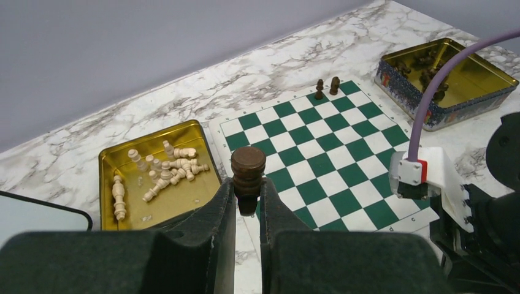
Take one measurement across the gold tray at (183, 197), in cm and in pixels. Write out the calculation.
Real size ~ 17.7 cm
Edge pixels: (100, 197), (212, 159)
Size in the image = sqrt((212 - 100)**2 + (197 - 159)**2) = 118 px
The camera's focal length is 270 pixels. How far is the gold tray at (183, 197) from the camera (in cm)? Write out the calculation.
Distance = focal length * real size / size in the image = 270 * 17.7 / 118 = 40.5 cm
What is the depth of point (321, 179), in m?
0.426
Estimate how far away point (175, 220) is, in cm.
34.7
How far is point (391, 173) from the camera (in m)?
0.246
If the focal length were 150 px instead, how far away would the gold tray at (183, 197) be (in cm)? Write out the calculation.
Distance = focal length * real size / size in the image = 150 * 17.7 / 118 = 22.5 cm
